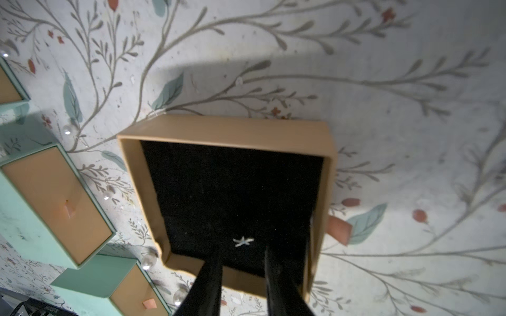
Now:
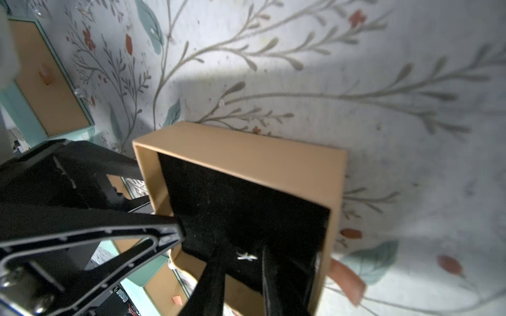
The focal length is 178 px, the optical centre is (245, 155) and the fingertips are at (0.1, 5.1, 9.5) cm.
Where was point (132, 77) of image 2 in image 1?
[112, 40]
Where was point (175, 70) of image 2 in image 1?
[182, 39]
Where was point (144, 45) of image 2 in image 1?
[140, 2]
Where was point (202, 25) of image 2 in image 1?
out of view
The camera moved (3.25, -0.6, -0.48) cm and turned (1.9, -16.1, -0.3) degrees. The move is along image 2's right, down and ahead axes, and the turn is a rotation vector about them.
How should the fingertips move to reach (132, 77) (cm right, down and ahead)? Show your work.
Same point in image 1: (112, 40)
Lens distortion: small
Corrected for the turn = (112, 40) rotated by (-1.9, 16.1, 0.3) degrees = (180, 63)
Shift in x = 180 - 132 = 48 px
Pixels from centre = 180 - 245 = -65 px
Depth = (focal length * move right - pixels from centre * move ahead) / shift = (178 * 3.25 - (-65) * (-0.48)) / 48 = (578.5 - 31.2) / 48 = 547.3 / 48 = 11.4 cm
Right of the camera ≈ -7.2 cm
Down from the camera ≈ -4.7 cm
Offset = (right, down, depth) - fingertips = (-7.2, -4.7, 11.4) - (0.1, 5.1, 9.5) = (-7.3, -9.8, 1.9) cm
Between the fingers? no
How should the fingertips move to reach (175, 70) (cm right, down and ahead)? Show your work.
Same point in image 1: (182, 39)
Lens distortion: small
Corrected for the turn = (182, 39) rotated by (-1.9, 16.1, 0.3) degrees = (236, 53)
Shift in x = 236 - 175 = 61 px
Pixels from centre = 236 - 245 = -9 px
Depth = (focal length * move right - pixels from centre * move ahead) / shift = (178 * 3.25 - (-9) * (-0.48)) / 61 = (578.5 - 4.32) / 61 = 574.18 / 61 = 9.4 cm
Right of the camera ≈ -3.7 cm
Down from the camera ≈ -4.2 cm
Offset = (right, down, depth) - fingertips = (-3.7, -4.2, 9.4) - (0.1, 5.1, 9.5) = (-3.8, -9.3, -0.1) cm
Between the fingers? no
